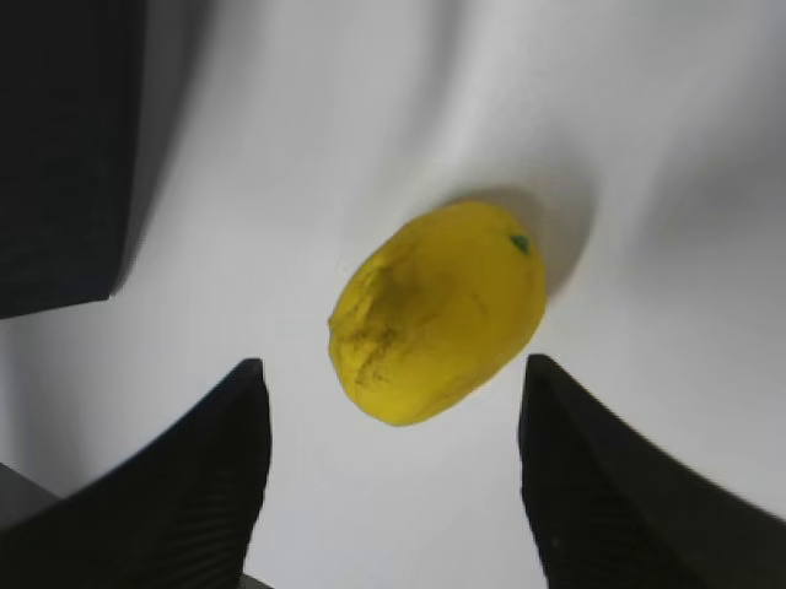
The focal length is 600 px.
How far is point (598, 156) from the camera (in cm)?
15.1
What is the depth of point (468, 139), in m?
0.164
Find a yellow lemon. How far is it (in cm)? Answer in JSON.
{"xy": [446, 301], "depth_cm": 13.8}
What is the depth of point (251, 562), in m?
0.274
